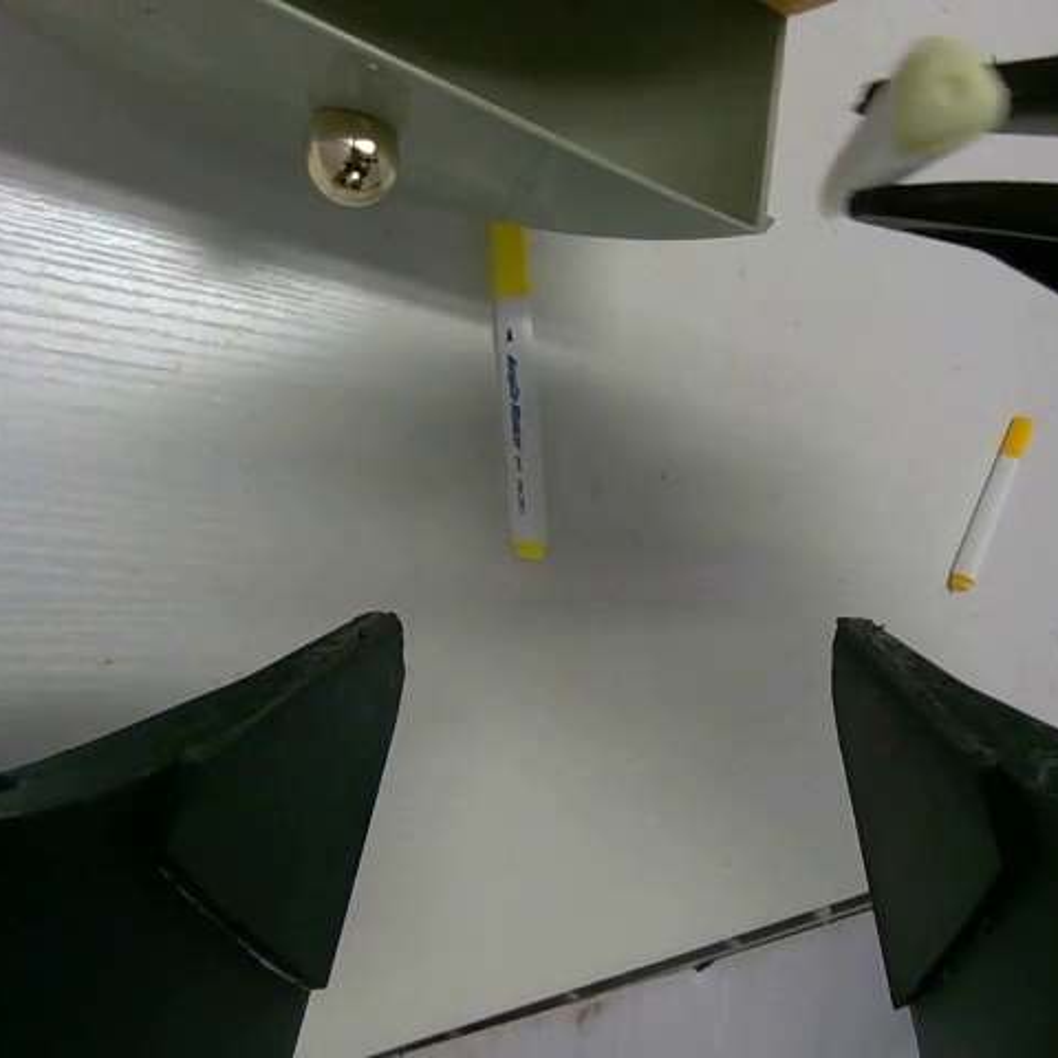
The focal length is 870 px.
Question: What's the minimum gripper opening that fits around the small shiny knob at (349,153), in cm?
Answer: Something like 2.1 cm.

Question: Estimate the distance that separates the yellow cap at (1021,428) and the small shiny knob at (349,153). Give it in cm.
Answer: Just about 45.7 cm.

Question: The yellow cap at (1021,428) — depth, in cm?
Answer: 54.0 cm, roughly.

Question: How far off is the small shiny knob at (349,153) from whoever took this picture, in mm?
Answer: About 201 mm from the camera.

